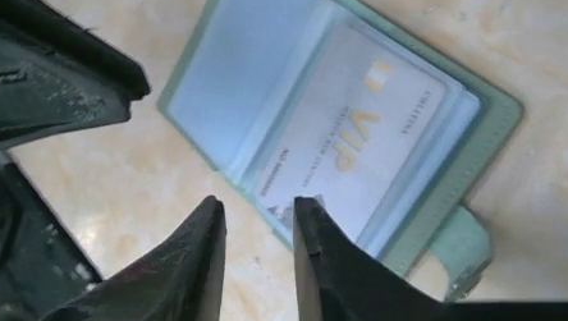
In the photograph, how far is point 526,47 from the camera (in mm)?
186

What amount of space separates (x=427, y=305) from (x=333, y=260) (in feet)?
0.08

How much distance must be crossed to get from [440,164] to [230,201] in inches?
4.46

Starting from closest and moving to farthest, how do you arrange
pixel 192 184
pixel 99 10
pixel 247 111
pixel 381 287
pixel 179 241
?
1. pixel 381 287
2. pixel 179 241
3. pixel 247 111
4. pixel 192 184
5. pixel 99 10

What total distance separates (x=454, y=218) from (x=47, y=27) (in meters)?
0.15

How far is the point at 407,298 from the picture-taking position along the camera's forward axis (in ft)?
0.27

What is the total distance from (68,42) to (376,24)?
0.379ft

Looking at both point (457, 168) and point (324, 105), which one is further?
point (324, 105)

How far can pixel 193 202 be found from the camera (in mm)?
289

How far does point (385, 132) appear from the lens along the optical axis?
0.21 metres

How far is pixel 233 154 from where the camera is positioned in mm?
261

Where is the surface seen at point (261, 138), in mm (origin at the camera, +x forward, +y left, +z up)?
(249, 10, 10)

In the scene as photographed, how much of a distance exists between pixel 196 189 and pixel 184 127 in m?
0.03

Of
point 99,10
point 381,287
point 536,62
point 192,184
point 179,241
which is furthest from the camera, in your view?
point 99,10

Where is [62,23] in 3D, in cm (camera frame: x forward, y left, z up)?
(18.2, 7.5, 4.6)

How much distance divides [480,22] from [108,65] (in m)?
0.13

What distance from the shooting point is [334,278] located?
0.295ft

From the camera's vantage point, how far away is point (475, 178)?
0.19 metres

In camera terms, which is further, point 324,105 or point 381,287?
point 324,105

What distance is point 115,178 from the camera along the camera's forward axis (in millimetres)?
332

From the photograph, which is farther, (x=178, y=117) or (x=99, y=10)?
(x=99, y=10)

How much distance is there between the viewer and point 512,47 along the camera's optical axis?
18.9 cm

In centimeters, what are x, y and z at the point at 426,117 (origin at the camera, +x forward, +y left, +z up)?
(19.7, -5.1, 1.6)
